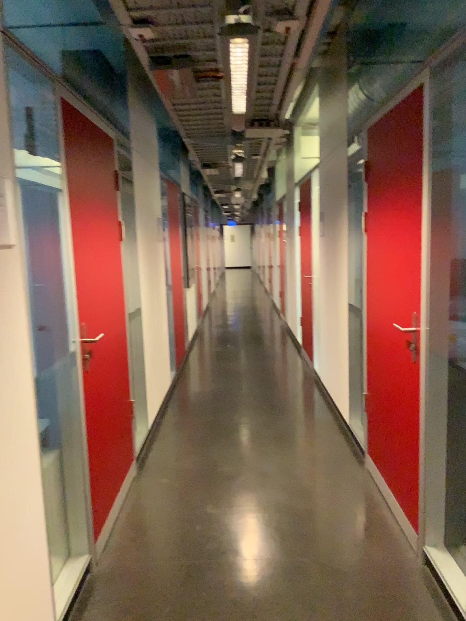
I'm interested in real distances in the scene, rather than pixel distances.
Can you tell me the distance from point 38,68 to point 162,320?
3012 mm

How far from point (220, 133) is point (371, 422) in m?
2.60

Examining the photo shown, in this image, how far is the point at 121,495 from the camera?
298 cm

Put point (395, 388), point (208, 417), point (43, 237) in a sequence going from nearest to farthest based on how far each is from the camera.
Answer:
1. point (43, 237)
2. point (395, 388)
3. point (208, 417)

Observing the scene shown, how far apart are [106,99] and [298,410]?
2.86m

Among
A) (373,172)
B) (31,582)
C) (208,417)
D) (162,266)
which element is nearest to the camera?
(31,582)

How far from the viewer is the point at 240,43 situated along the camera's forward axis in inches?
85.9

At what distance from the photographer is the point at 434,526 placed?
2.27m

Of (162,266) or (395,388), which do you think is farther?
(162,266)

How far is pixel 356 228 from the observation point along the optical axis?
3.25 meters

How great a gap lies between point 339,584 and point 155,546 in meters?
0.89

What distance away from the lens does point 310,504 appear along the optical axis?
2.86 meters

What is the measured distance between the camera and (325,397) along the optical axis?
4.41m

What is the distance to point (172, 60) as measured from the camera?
2.37m

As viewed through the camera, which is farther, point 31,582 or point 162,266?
point 162,266

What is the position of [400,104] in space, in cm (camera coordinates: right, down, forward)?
(78, -92, 238)

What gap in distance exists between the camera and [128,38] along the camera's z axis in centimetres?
225

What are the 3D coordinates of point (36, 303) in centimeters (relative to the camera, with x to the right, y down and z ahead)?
(-82, 0, 216)

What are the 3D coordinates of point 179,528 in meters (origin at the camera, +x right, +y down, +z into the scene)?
(-0.27, 1.16, 2.66)

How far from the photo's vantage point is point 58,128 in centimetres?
214

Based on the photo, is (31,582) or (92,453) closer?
(31,582)

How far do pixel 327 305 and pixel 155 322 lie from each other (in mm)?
1478

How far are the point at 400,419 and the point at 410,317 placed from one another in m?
0.58
